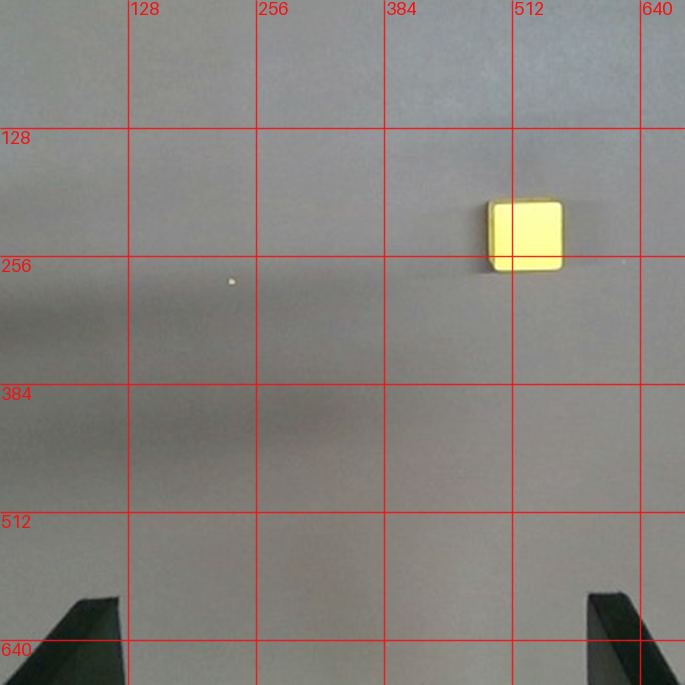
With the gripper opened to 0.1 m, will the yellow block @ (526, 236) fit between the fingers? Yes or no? yes
